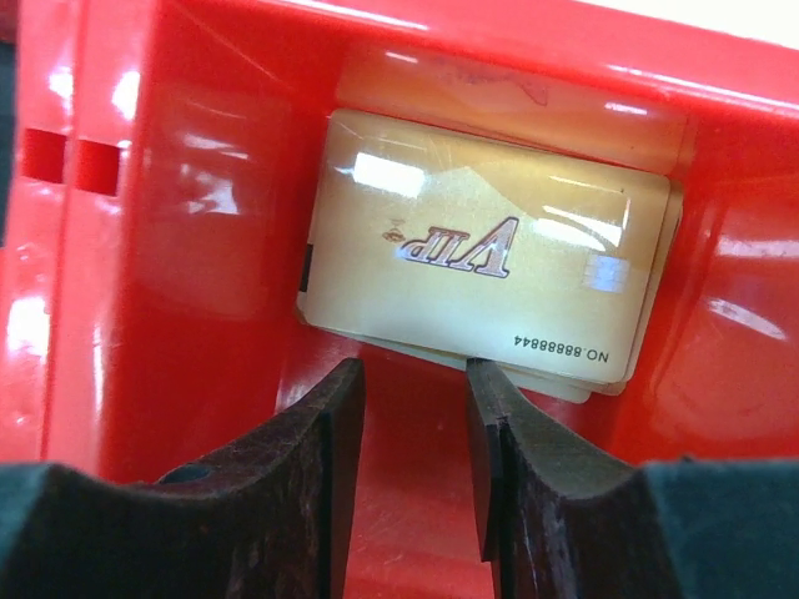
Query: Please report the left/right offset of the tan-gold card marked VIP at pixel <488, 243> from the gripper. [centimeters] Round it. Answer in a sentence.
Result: The arm's lateral step to align the jaws with the tan-gold card marked VIP at pixel <488, 243> is 2 centimeters to the right.
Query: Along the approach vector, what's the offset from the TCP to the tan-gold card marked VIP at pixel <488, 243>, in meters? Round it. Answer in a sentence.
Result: The tan-gold card marked VIP at pixel <488, 243> lies ahead of the gripper tips, along the gripper axis, by 0.02 meters.
